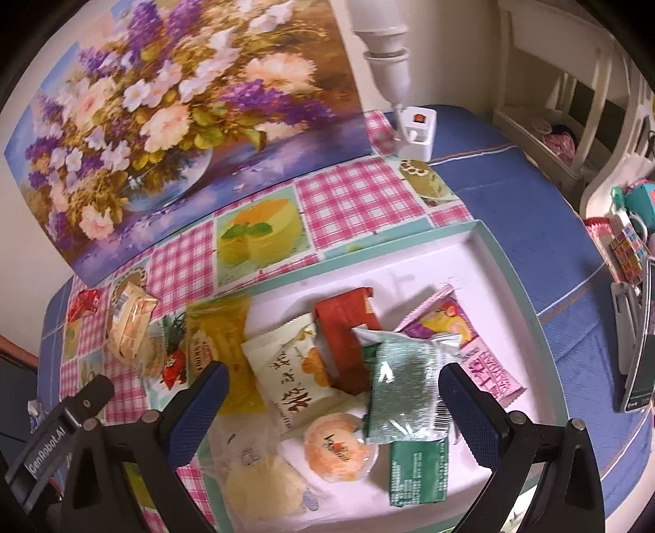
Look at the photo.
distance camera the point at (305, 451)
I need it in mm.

roughly 138 millimeters

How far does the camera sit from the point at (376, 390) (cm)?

roughly 12.5 centimeters

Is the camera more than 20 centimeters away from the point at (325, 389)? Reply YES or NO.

NO

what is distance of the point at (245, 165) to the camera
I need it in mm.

roughly 283 millimeters

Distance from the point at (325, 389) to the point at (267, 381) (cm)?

roughly 4.7 centimeters

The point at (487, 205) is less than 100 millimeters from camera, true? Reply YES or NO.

NO

